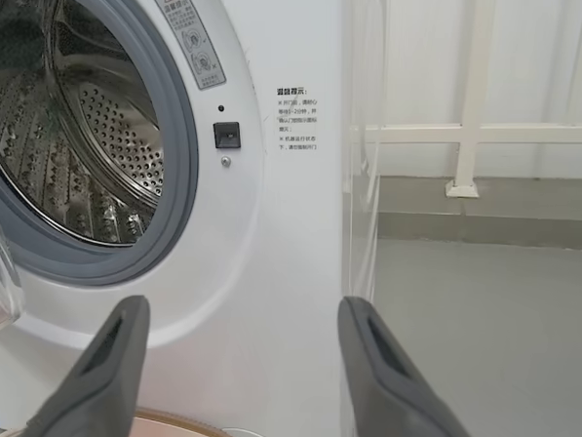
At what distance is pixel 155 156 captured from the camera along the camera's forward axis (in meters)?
0.874

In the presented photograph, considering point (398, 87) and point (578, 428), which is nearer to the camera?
point (578, 428)

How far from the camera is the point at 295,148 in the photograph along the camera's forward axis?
0.397 m

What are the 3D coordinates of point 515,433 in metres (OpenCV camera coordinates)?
(0.328, 0.317, 0.716)

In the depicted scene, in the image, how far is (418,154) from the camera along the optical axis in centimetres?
144.6

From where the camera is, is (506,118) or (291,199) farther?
(506,118)

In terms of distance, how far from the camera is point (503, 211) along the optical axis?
1.266 metres

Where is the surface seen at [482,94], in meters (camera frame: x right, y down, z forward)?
(0.456, -0.298, 1.268)

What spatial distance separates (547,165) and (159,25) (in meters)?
1.302

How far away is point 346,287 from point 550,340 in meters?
0.641

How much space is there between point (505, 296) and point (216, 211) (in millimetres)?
814

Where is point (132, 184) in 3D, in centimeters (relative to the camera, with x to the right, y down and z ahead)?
(-31.2, -6.7, 91.4)

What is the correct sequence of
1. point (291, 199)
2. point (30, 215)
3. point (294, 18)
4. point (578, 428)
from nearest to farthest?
point (294, 18) → point (291, 199) → point (30, 215) → point (578, 428)

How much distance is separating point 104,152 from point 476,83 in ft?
2.954

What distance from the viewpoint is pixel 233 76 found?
1.320 ft

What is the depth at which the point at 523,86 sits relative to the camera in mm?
1325

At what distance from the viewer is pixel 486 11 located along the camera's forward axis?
1.189m

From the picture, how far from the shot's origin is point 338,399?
49.3 centimetres

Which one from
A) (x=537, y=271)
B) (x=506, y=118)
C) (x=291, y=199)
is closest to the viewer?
(x=291, y=199)

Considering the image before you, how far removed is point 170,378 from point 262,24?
1.281 feet

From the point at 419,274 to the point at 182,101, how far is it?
85.9 cm

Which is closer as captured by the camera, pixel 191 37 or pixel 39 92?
pixel 191 37

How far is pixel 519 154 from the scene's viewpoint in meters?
1.427
